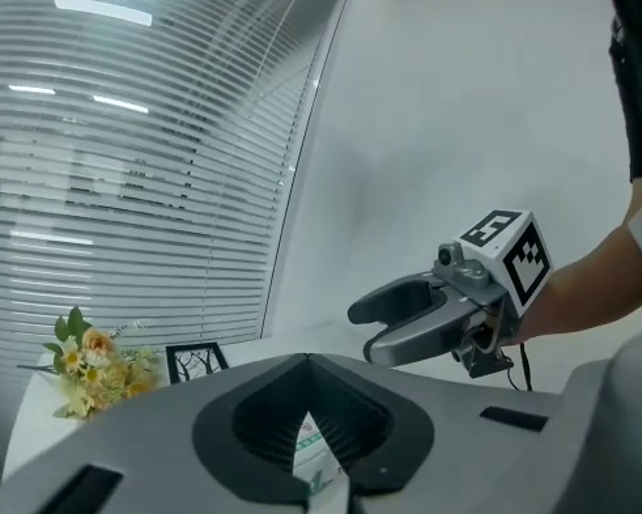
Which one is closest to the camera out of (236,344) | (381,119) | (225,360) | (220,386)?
(220,386)

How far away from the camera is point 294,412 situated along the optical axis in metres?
0.088

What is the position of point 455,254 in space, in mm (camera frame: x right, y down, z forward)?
(137, -3, 180)

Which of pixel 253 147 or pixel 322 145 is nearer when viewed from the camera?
pixel 253 147

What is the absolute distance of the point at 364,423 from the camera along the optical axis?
6.2cm

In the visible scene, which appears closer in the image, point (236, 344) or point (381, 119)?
point (236, 344)

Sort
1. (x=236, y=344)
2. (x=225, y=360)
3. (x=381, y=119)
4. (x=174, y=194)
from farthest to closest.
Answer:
(x=381, y=119) > (x=236, y=344) > (x=225, y=360) > (x=174, y=194)

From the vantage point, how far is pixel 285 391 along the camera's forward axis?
84 mm

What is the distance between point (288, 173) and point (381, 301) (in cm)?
40.7

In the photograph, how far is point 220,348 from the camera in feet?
1.383

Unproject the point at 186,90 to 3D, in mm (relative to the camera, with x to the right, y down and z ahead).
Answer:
(-263, -330, 272)

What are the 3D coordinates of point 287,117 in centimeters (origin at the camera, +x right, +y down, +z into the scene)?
(-8.4, -35.7, 43.6)

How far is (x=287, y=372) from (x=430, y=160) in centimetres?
61.7

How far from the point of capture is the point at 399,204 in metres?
0.562

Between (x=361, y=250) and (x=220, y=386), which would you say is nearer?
(x=220, y=386)

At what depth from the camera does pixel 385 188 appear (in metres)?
0.592

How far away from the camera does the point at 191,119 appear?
300 mm

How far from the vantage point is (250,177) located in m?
0.422

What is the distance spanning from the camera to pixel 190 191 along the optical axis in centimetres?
34.3

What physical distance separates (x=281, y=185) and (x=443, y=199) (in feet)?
1.411

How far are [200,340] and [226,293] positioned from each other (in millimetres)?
138

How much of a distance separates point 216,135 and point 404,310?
1.528 ft

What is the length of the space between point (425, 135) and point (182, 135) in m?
0.624
